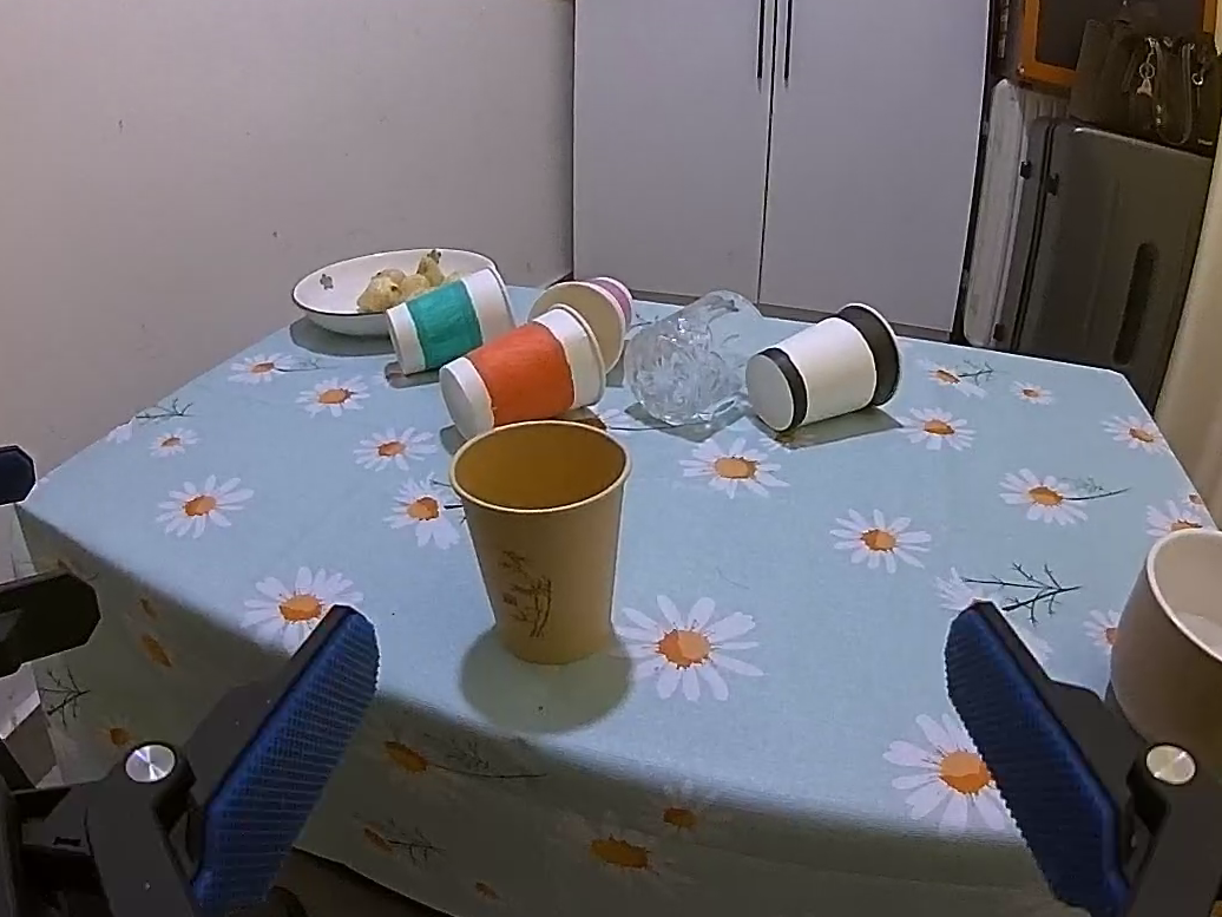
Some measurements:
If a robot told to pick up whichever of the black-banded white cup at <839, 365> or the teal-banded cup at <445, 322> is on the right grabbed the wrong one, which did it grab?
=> The teal-banded cup
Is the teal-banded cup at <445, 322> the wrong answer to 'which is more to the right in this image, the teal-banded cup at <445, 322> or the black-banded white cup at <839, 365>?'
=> Yes
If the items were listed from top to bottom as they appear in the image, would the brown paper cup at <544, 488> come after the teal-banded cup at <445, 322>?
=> Yes
